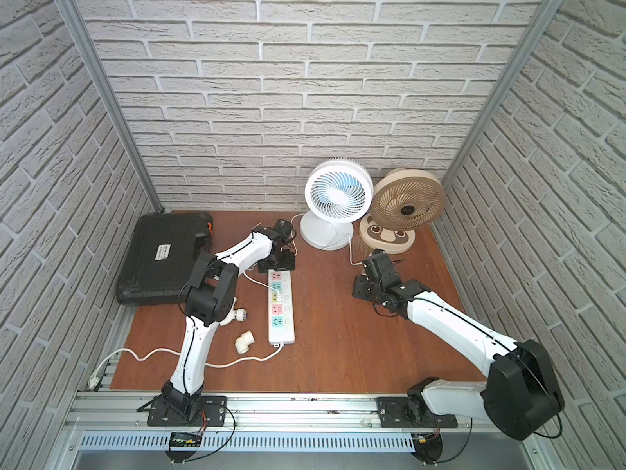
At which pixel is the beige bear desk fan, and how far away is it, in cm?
(404, 202), 92.3 cm
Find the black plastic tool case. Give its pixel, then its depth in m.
(166, 255), 0.986 m
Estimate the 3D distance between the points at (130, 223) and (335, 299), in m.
0.791
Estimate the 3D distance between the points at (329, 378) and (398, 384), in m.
0.198
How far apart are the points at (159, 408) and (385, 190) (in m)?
0.909
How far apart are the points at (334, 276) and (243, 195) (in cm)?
51.1
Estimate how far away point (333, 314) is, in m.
0.948
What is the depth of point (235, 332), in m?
0.895
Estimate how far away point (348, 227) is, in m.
1.146
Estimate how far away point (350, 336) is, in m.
0.890
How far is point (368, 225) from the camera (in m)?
1.148
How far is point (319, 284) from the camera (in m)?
1.016
